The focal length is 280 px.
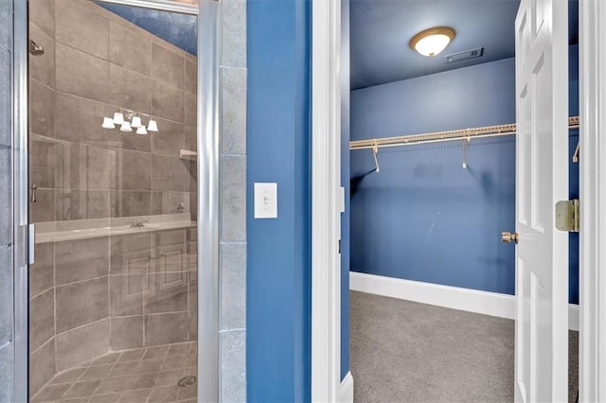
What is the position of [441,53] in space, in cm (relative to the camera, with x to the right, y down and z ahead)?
(125, -134, 255)

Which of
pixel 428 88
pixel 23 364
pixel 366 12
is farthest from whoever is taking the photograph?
pixel 428 88

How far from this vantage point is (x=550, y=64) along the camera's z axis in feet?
2.92

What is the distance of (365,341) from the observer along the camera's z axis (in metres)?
2.20

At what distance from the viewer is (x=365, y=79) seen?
311 centimetres

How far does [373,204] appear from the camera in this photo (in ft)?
10.8

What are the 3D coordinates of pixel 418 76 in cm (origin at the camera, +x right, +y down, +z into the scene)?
(122, -132, 298)

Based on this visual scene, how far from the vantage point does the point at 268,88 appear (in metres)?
0.96

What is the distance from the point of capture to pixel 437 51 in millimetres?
2299

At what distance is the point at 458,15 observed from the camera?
2.01 m

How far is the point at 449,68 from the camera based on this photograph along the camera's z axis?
282 cm

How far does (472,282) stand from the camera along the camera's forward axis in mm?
2789

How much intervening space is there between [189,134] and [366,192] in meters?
2.59

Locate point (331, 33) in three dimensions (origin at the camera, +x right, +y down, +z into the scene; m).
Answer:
(0.10, -0.60, 1.02)

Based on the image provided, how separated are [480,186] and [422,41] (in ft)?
4.81

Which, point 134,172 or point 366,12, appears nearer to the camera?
point 134,172

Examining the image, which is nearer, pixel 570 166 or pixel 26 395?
pixel 26 395

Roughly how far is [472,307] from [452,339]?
0.69m

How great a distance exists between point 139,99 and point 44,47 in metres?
0.36

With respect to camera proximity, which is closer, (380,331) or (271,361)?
(271,361)

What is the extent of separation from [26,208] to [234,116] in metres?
0.69

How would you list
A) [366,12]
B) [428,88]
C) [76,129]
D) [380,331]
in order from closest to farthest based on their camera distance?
[76,129]
[366,12]
[380,331]
[428,88]

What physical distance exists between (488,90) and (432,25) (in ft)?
3.44
